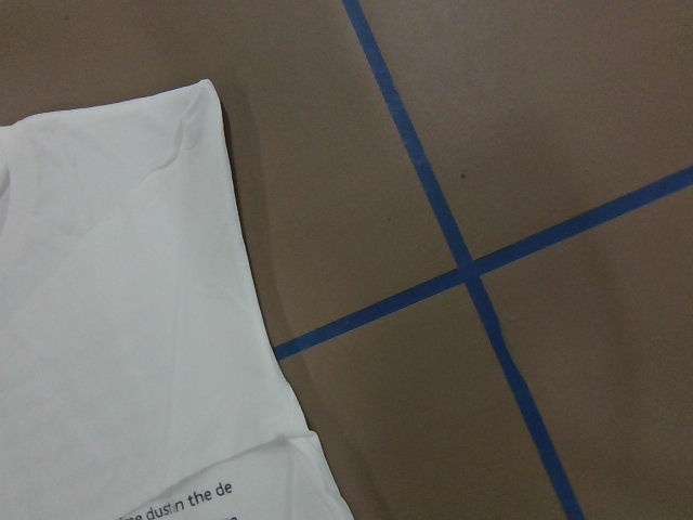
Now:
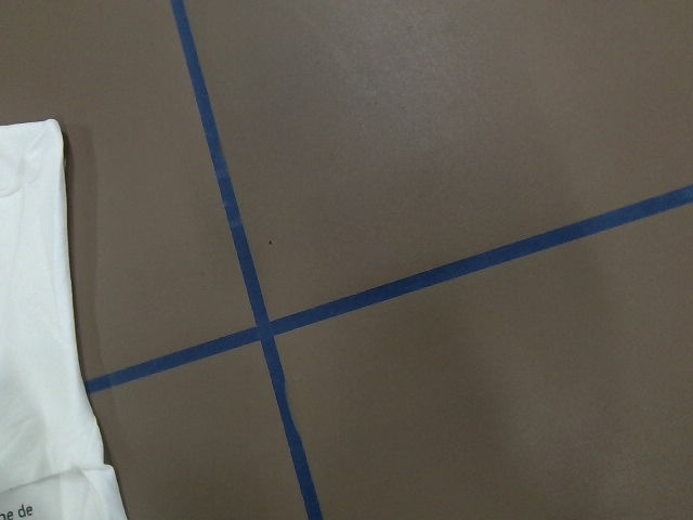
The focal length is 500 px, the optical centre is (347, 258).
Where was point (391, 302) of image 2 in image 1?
[614, 223]
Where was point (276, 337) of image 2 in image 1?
[482, 277]
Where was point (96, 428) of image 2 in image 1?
[293, 394]
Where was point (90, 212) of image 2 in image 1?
[255, 173]
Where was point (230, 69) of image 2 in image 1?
[391, 2]
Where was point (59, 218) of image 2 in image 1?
[225, 181]
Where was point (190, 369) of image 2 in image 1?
[387, 322]
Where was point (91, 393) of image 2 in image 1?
[281, 360]
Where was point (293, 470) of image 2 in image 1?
[522, 417]
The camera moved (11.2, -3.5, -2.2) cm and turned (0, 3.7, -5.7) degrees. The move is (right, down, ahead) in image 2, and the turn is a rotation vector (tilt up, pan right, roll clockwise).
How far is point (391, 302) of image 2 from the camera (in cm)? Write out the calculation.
Same point in image 1: (614, 223)
Lens distortion: small
Corrected for the turn = (614, 223) rotated by (0, -3.7, 5.7) degrees = (576, 248)
Shift in x = 576 - 391 = 185 px
Pixels from centre = 576 - 347 = 229 px
Depth = (focal length * move right - pixels from centre * move ahead) / shift = (500 * 11.2 - 229 * (-2.2)) / 185 = (5600 - (-503.8)) / 185 = 6103.8 / 185 = 33.0 cm
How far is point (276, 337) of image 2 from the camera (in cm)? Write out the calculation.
Same point in image 1: (482, 277)
Lens distortion: small
Corrected for the turn = (482, 277) rotated by (0, -3.7, 5.7) degrees = (445, 288)
Shift in x = 445 - 276 = 169 px
Pixels from centre = 445 - 347 = 98 px
Depth = (focal length * move right - pixels from centre * move ahead) / shift = (500 * 11.2 - 98 * (-2.2)) / 169 = (5600 - (-215.6)) / 169 = 5815.6 / 169 = 34.4 cm
